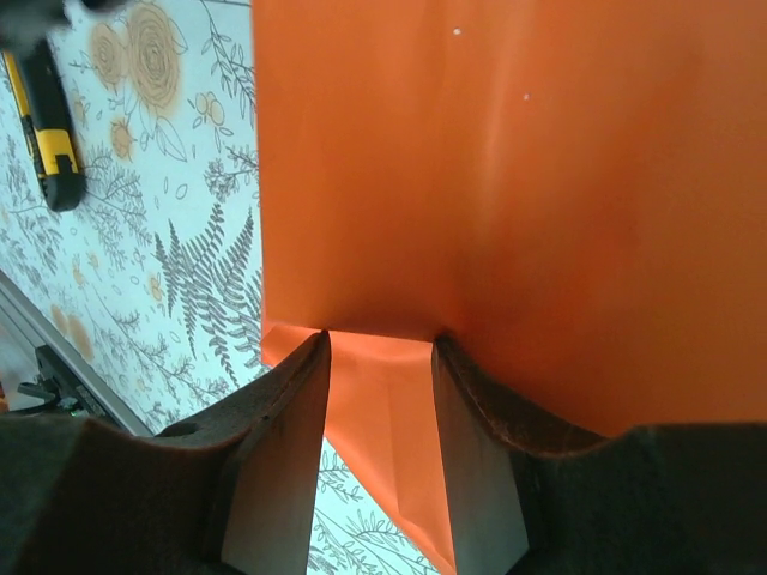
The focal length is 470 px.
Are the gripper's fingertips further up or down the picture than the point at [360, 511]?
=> Up.
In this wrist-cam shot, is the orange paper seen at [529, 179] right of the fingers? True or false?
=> True.
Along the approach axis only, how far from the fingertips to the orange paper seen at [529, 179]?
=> 1.1 centimetres.
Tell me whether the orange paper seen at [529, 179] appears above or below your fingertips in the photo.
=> Above.
